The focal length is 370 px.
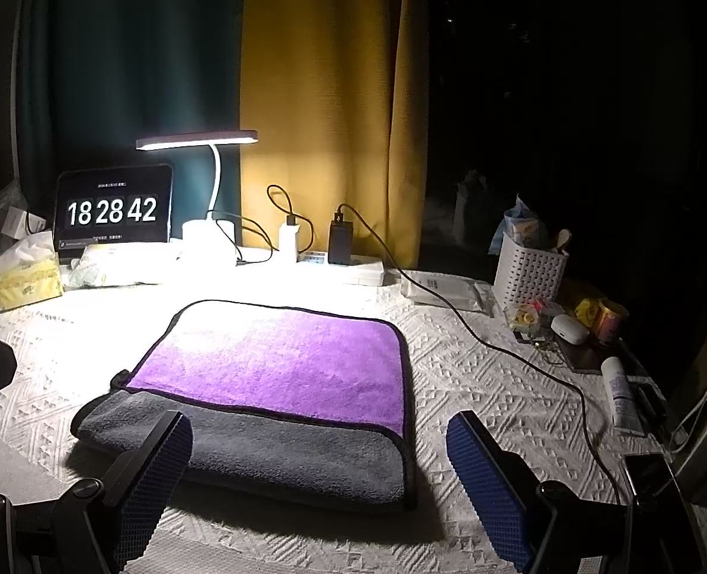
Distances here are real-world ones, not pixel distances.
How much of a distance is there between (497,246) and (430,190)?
0.16 metres

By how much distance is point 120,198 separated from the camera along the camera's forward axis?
0.57m

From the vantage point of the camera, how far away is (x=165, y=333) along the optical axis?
416 mm

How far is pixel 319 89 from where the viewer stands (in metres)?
0.52

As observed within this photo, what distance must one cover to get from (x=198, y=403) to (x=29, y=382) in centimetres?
22.2

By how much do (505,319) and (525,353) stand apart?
94 millimetres

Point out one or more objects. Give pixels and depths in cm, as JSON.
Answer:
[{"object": "table", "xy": [489, 394], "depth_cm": 38.7}, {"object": "folded towel", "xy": [264, 394], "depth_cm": 34.8}]

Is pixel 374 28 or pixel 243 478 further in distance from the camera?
pixel 374 28

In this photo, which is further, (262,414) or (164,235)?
(164,235)

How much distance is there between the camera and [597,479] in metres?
0.27

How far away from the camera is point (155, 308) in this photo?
1.517ft

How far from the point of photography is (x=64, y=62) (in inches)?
18.62

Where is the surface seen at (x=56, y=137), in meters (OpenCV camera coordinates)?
(-0.635, -0.347, 0.552)

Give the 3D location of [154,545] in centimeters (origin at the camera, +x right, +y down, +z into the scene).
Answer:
(-13.8, 18.3, 18.3)

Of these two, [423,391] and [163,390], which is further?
[423,391]

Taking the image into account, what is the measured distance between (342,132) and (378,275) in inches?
9.62

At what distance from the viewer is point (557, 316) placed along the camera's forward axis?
0.51 m

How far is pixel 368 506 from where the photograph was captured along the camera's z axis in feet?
0.77
